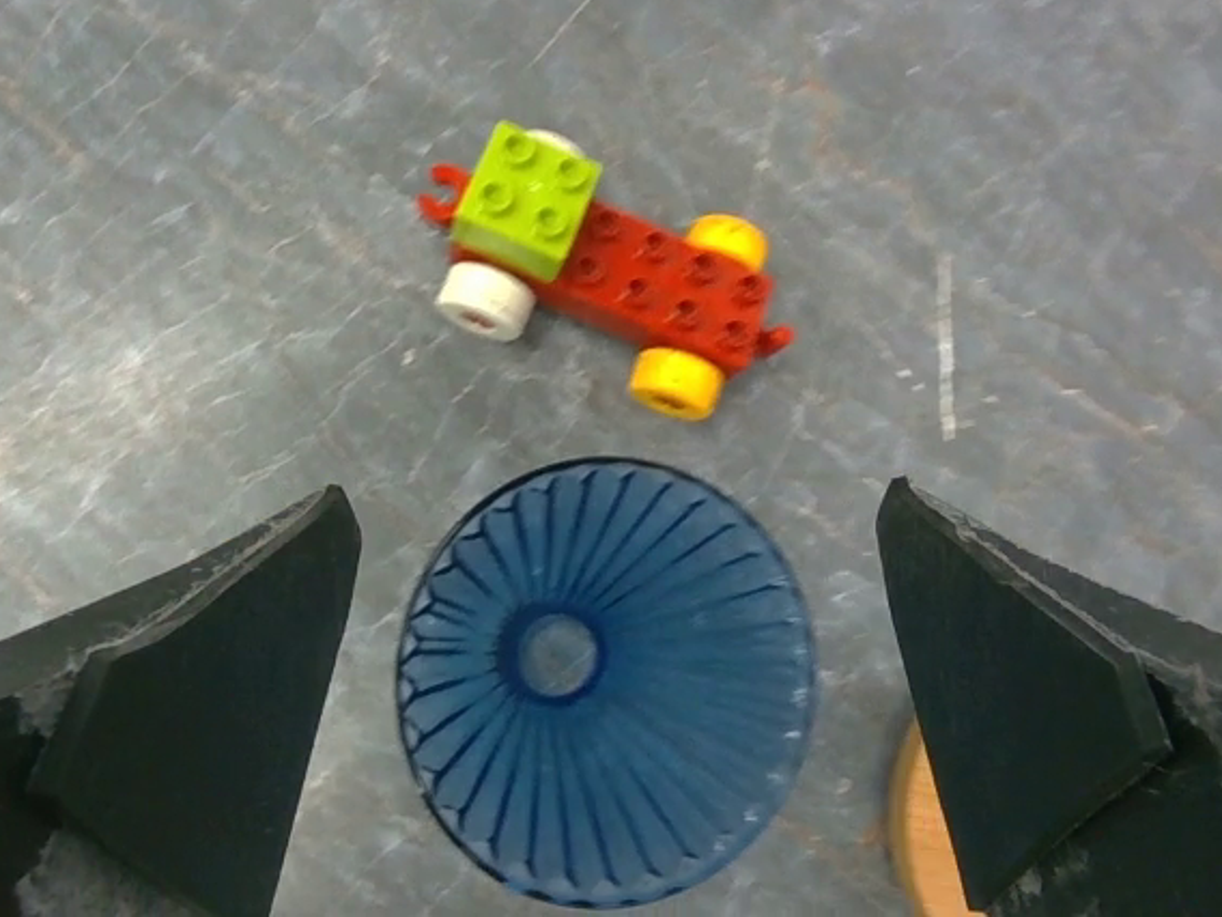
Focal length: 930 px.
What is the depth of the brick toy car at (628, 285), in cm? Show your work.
Physical span ≈ 12.2 cm
Edges: (427, 194), (774, 352)
Apparent span = √((774 − 427)² + (352 − 194)²) = 381 px
Distance from the camera = focal length × physical span ÷ apparent span = 930 × 12.2 ÷ 381 = 29.8 cm
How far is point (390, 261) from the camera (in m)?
0.291
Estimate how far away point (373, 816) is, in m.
0.256
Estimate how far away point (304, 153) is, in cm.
29.1
